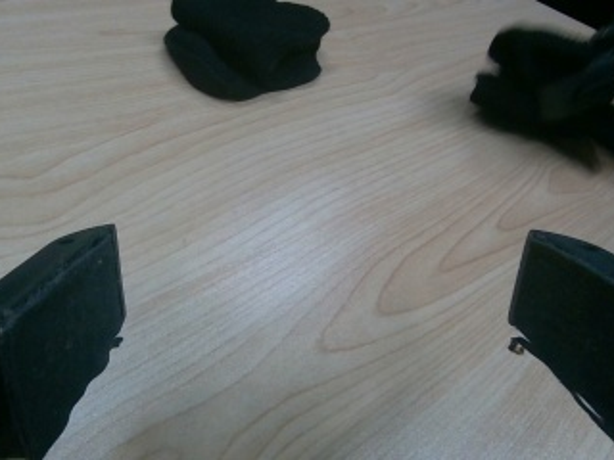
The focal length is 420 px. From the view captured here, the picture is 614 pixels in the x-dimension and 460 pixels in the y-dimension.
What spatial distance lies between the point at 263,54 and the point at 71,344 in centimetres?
19.5

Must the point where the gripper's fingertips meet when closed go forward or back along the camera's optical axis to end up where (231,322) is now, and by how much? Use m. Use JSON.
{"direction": "forward", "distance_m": 0.022}

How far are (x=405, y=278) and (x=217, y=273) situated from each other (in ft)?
0.242

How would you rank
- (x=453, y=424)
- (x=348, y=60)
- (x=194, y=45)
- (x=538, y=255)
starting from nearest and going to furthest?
(x=538, y=255), (x=453, y=424), (x=194, y=45), (x=348, y=60)

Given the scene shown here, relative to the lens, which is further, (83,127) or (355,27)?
(355,27)

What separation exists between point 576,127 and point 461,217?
4.98 inches

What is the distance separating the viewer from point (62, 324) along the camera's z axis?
6.4 centimetres

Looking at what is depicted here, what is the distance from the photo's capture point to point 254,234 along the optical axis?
0.163 m

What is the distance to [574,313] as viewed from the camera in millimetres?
79

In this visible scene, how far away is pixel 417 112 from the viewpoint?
0.870 feet

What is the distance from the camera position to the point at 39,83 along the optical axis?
192mm

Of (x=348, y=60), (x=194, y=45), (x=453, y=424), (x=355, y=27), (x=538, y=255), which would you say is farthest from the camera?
(x=355, y=27)

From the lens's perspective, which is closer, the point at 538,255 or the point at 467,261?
the point at 538,255

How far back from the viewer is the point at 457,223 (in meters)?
0.200

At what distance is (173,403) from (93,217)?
0.076m

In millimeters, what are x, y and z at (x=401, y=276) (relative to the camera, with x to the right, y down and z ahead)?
(37, 19, 167)

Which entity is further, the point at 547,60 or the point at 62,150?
the point at 547,60

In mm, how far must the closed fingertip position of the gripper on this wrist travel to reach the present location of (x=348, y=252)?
58

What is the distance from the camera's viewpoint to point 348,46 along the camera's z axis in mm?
307

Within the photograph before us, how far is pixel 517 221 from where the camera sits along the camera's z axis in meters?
0.212

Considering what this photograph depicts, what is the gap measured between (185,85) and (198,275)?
0.126m

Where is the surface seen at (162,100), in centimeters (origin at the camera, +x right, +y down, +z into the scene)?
(-7.4, -6.7, 20.8)

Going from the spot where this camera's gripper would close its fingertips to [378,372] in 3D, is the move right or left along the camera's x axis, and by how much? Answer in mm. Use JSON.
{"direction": "right", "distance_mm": 21}

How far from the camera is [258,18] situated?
0.238 meters

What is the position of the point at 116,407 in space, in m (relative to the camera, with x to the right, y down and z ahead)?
(-0.052, 0.048, 0.109)

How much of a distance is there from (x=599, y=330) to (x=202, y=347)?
9.9 centimetres

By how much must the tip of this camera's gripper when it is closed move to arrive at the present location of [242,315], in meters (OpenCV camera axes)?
(-0.024, 0.022, 0.025)
